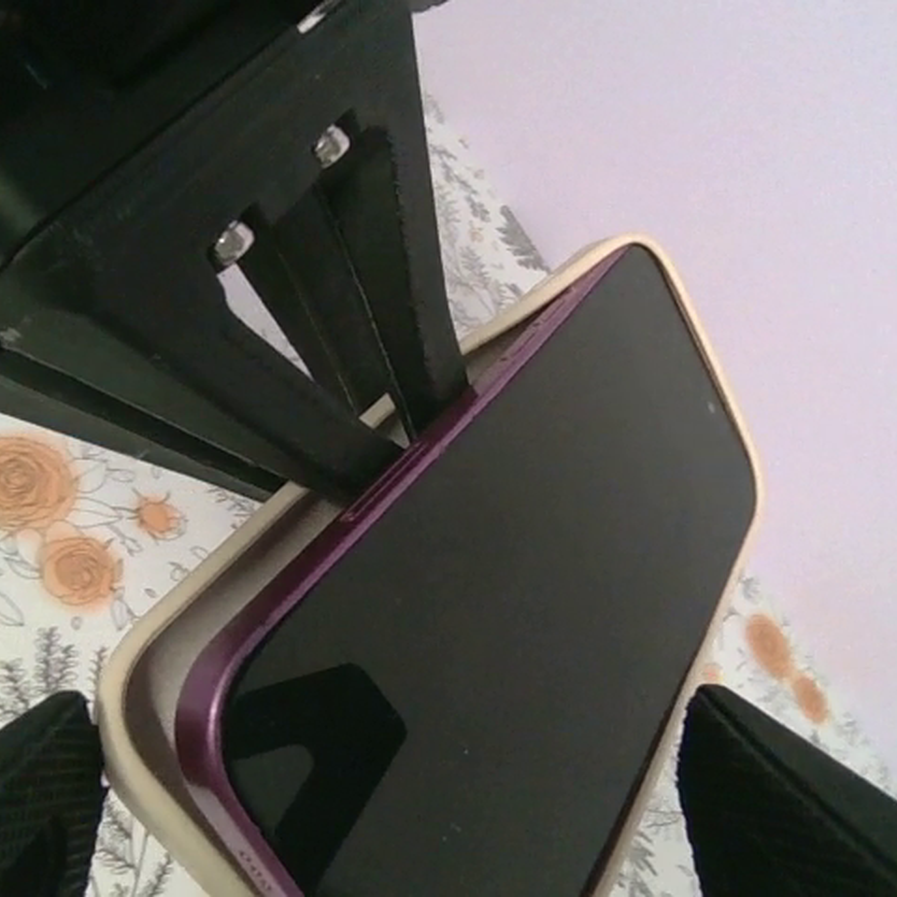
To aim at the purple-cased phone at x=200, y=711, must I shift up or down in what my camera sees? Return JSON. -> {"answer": "up"}
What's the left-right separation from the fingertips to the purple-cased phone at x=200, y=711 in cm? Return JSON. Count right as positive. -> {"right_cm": -2.0}
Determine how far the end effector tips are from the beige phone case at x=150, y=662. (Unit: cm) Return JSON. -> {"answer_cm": 3.1}
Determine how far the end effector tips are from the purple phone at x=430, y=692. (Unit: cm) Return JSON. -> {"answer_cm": 0.9}
